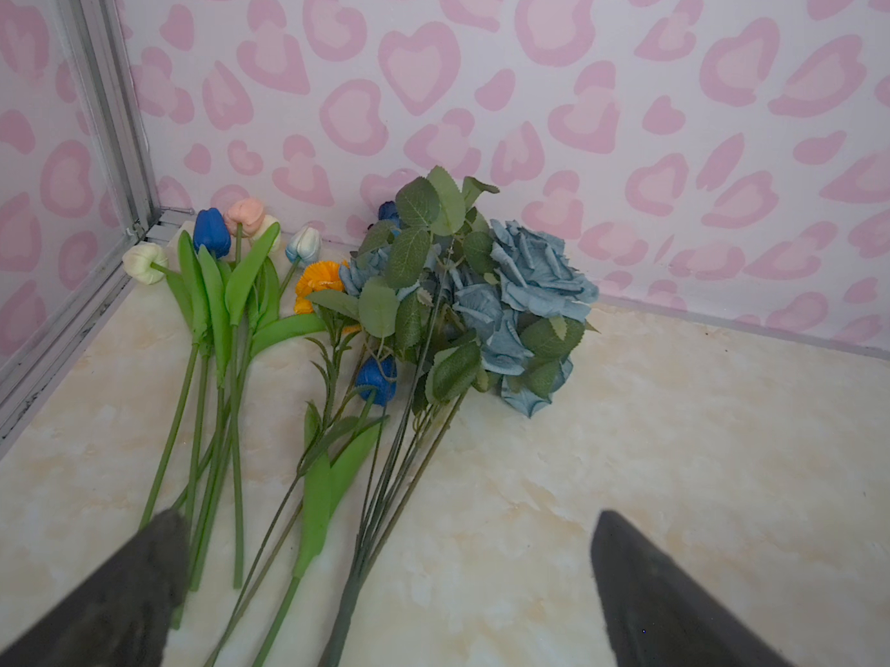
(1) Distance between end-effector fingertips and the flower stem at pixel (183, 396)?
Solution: about 11.0 in
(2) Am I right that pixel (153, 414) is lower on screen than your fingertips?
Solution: no
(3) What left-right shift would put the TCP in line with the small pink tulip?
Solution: left: 5.0 in
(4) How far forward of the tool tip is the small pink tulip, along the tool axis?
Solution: about 13.7 in
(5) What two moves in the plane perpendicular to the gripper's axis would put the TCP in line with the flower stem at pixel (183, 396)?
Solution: left: 5.8 in, down: 5.0 in
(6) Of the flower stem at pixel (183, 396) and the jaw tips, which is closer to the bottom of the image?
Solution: the jaw tips
